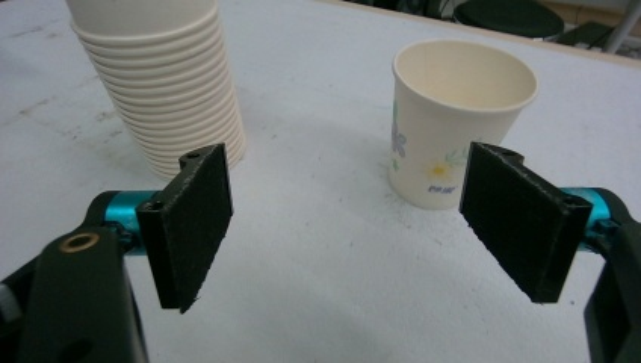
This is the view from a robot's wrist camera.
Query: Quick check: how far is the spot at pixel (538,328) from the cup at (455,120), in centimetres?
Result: Estimated: 10.7 cm.
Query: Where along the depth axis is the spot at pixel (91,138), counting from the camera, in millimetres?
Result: 256 mm or so.
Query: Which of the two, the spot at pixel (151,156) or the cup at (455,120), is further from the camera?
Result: My answer is the spot at pixel (151,156).
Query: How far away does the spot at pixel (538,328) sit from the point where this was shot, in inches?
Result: Somewhere near 6.1 in.
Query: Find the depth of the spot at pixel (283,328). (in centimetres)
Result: It's roughly 15.6 cm from the lens.
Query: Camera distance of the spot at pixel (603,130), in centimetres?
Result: 25.8 cm from the camera.
